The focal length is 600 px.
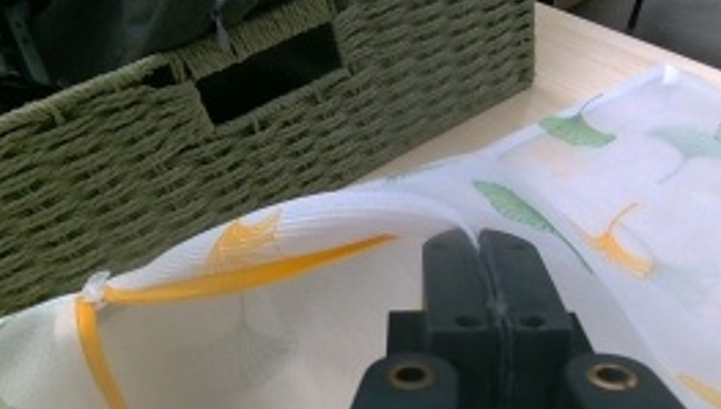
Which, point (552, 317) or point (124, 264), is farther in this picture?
point (124, 264)

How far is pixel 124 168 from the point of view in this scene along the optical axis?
30.7cm

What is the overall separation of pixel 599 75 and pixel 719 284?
0.669 ft

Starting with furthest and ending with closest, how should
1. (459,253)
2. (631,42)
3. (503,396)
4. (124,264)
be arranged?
(631,42) > (124,264) > (459,253) > (503,396)

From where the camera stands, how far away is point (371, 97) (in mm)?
364

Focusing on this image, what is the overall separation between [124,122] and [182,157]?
1.33 inches

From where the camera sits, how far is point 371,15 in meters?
0.338

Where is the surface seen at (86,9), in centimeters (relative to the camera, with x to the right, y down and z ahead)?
(-14.7, -10.4, 34.5)

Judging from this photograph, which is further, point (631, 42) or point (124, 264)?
point (631, 42)

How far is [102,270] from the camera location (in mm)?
325

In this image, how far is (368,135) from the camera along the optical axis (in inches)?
14.79

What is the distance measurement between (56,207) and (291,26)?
0.144 m

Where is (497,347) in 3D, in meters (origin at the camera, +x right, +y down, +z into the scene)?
(0.018, 0.019, 0.077)

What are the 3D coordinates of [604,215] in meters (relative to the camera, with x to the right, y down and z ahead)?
(0.139, 0.006, 0.327)

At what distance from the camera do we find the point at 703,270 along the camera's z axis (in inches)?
11.23

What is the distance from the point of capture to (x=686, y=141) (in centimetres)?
35.9

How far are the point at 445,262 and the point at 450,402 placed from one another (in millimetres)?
36

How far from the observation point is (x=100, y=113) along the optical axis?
290mm

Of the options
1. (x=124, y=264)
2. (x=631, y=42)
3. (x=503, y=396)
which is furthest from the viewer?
(x=631, y=42)

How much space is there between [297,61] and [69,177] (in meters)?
0.136

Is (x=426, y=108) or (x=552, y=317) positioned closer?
(x=552, y=317)

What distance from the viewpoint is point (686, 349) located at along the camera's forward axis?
0.254m

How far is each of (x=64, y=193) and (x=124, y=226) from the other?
0.034 meters
